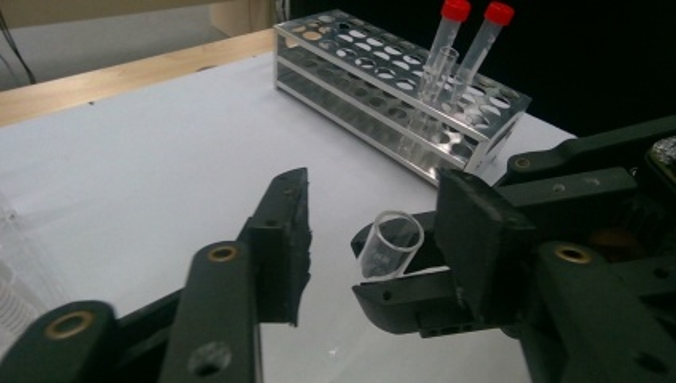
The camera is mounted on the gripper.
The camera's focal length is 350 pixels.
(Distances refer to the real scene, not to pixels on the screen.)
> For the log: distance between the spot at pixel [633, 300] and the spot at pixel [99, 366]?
approximately 8.3 cm
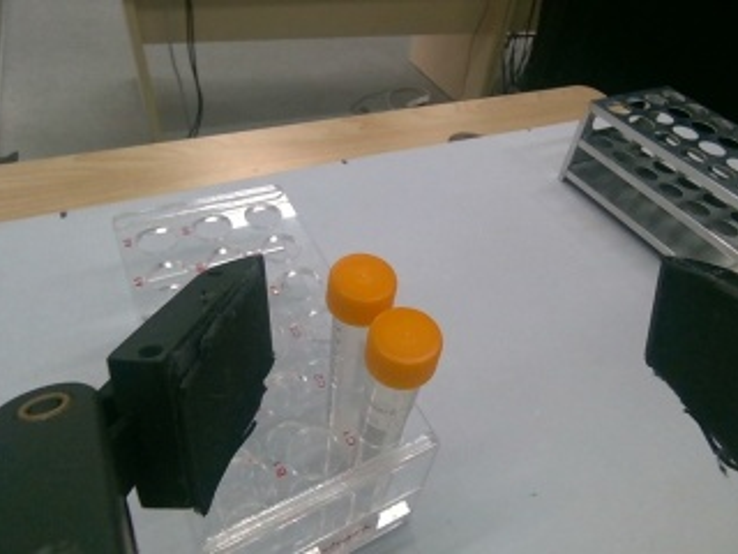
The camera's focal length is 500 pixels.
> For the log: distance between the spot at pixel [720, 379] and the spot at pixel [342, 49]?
approximately 247.3 cm
